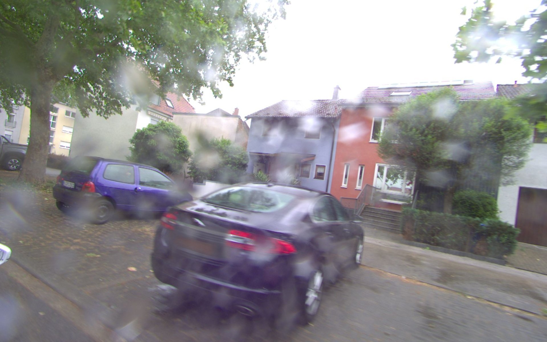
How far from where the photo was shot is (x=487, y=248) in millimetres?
8538

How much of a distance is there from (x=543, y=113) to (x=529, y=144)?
10278 mm

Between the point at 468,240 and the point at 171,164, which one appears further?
the point at 171,164

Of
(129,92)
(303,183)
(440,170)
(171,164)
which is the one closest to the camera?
(440,170)

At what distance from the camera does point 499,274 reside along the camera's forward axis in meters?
6.96

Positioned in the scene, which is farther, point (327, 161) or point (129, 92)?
point (327, 161)

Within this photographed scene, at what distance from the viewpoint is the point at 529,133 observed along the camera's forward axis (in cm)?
914

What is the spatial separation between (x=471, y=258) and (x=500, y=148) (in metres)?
3.93

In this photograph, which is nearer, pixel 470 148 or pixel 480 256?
pixel 480 256

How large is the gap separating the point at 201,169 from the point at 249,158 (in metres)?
3.65

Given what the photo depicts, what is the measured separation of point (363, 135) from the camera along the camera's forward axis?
1695 centimetres

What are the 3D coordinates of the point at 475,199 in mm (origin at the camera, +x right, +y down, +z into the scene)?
(7540, 768, 10562)

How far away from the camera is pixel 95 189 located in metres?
6.13

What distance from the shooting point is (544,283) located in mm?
6672

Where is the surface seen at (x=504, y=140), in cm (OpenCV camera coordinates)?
(767, -123, 937)

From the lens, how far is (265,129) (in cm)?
2083

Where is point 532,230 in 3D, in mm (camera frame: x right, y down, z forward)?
(10150, 1969, 11094)

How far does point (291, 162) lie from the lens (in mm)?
19339

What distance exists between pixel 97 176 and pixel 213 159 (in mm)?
13037

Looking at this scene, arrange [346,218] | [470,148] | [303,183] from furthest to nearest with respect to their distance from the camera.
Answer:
[303,183] → [470,148] → [346,218]

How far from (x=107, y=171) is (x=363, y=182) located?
13726mm

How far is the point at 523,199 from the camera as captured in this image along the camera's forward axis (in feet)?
37.1

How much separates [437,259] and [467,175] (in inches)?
153
